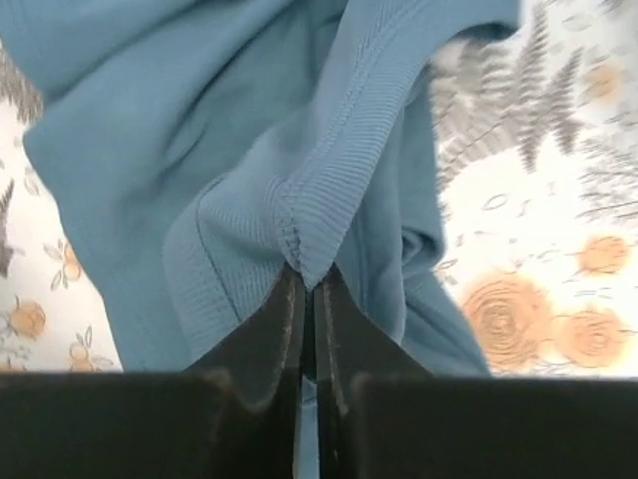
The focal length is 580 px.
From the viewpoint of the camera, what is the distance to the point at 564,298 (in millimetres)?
270

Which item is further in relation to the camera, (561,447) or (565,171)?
(565,171)

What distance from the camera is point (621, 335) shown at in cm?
26.9

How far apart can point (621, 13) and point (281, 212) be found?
214 mm

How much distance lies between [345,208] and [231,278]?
0.039 meters

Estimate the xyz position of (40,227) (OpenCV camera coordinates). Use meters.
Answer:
(-0.143, -0.006, 0.292)

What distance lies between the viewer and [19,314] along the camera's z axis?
0.295 m

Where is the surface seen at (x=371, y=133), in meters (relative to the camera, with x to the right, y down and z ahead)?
(0.015, -0.031, 0.168)

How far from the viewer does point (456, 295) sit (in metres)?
0.274

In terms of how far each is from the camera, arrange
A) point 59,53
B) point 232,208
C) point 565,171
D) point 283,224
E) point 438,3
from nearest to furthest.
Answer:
1. point 283,224
2. point 232,208
3. point 438,3
4. point 59,53
5. point 565,171

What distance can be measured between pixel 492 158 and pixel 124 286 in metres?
0.184

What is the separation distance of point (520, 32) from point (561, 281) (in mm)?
118

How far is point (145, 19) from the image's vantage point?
238 mm

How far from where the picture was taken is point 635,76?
0.853 ft

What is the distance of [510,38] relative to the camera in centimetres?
26.3

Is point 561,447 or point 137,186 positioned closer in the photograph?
point 561,447

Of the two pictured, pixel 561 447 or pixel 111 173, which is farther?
pixel 111 173

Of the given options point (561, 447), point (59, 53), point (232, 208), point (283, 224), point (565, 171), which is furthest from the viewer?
point (565, 171)

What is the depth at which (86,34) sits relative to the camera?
0.790 ft

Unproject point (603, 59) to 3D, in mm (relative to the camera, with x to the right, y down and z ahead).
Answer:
(133, -84, 261)

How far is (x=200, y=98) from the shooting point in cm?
24.7

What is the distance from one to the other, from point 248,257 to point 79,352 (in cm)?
17.9
